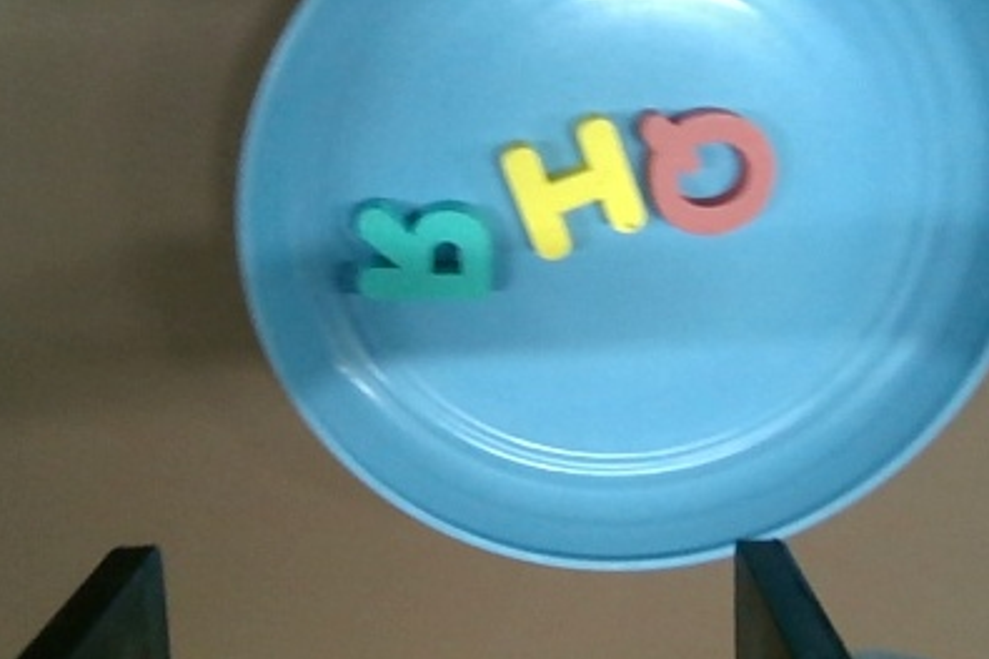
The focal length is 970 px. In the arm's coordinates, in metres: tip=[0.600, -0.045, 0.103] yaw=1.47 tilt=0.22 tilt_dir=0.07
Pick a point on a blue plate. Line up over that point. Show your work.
Blue plate: pixel (652, 397)
Spot straight below the gripper: (456, 300)
Error right in the picture ≈ 0.054 m
Error up in the picture ≈ -0.032 m
Picture right, in the arm's axes = (cos(yaw), sin(yaw)) = (cos(1.47), sin(1.47)) = (0.101, 0.995)
Picture up, in the arm's axes = (-sin(yaw), cos(yaw)) = (-0.995, 0.101)
Move = error right × picture right + error up × picture up = 0.054 × (0.101, 0.995) + (-0.032) × (-0.995, 0.101) = (0.037, 0.050) m
New position = tip + move = (0.600, -0.045) + (0.037, 0.050) = (0.637, 0.005) m
Length of the move = √(0.037² + 0.050²) = 0.062 m
Lined up before the move (within 0.02 m)? 0.062 ≥ 0.02, so no
